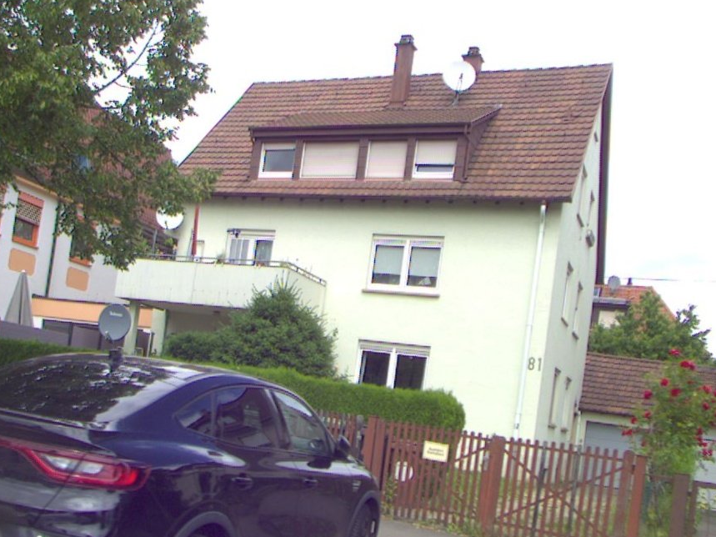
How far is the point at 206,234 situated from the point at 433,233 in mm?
6879

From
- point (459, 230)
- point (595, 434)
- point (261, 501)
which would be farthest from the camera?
point (595, 434)

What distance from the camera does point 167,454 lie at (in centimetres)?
385

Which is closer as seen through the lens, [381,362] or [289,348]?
[289,348]

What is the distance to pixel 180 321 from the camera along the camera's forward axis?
2417cm

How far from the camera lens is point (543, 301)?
67.6ft

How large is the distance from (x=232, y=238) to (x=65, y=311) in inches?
264

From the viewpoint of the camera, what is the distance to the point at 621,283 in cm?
4966

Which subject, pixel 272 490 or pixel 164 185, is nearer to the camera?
pixel 272 490

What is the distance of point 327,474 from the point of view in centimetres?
571

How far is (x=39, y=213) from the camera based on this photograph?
89.8 ft

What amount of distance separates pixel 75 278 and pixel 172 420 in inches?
1049

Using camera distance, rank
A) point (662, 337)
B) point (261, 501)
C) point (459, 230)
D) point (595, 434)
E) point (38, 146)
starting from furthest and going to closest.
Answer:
point (662, 337) > point (595, 434) > point (459, 230) > point (38, 146) > point (261, 501)

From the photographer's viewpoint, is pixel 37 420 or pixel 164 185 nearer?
pixel 37 420

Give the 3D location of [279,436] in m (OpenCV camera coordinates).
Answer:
(-0.50, 1.03, 5.15)

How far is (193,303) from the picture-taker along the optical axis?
21199mm

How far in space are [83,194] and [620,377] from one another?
74.7 feet

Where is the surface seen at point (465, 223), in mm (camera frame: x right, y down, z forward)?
(2689, -1062, 21710)

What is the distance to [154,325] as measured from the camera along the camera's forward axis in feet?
80.2

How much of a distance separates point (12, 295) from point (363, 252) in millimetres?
12089

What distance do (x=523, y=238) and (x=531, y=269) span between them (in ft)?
2.61

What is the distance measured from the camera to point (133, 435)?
3.81 m

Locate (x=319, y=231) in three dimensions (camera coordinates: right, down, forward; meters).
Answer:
(-1.11, -0.97, 23.11)
